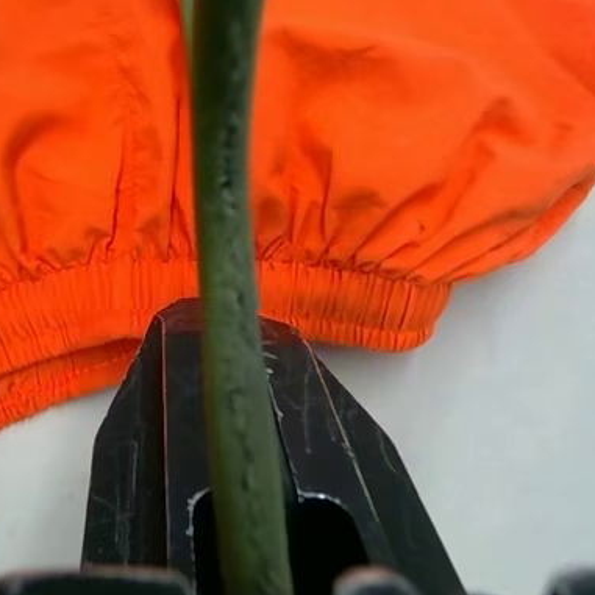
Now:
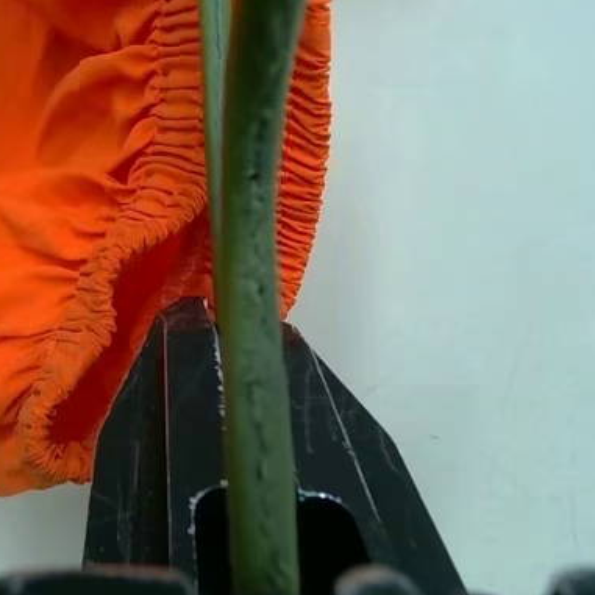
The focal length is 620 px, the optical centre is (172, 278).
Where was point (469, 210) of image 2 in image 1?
hidden
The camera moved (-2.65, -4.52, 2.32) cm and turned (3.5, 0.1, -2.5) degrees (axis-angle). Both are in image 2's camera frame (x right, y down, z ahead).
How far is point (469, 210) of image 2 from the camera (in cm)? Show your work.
Match in image 1: hidden, so can't triangulate
Estimated depth: about 20.6 cm
